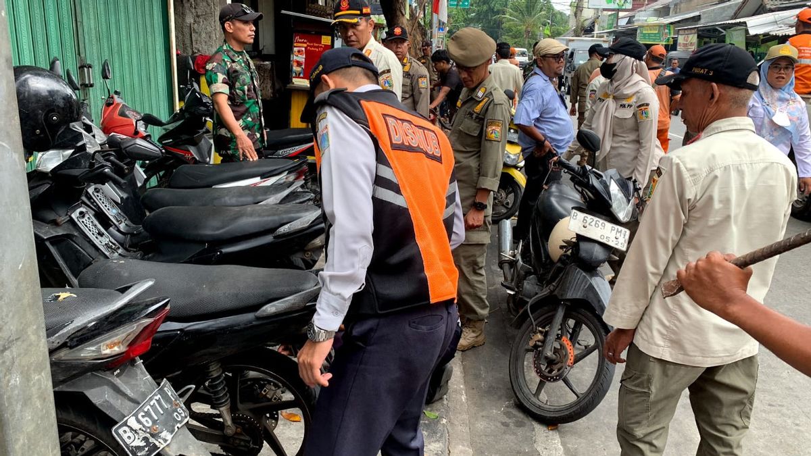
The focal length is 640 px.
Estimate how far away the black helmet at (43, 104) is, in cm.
276.0
